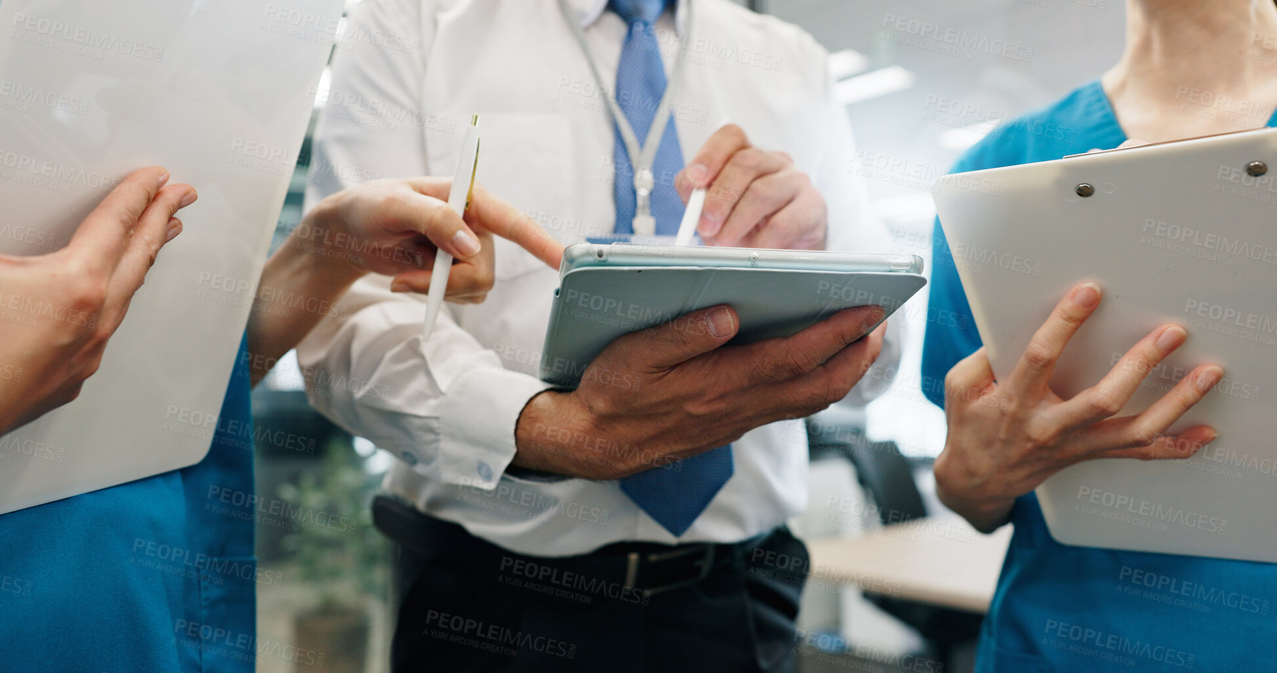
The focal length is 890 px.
Is the white pen at <460, 207> at a shallower depth than the black leather belt at <591, 565>? Format: JSON
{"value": true}
Give me the depth of the belt buckle at <667, 556>. (Unit: centimeters) A rough figure will do. Format: JSON
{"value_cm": 70}
Tell me the distance from the viewpoint to the shirt cuff at <481, 425>. (Unit: centimeters) A rough figure will do. Format: JSON
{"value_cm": 64}
is the spot at pixel <148, 123> more distant from the lens than the spot at pixel <480, 505>
Format: JSON
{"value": false}
Length of the straight line joining the white pen at <460, 207> and the black leather belt at <591, 565> (centimeters)? A rough figure will do. Format: JSON
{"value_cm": 30}
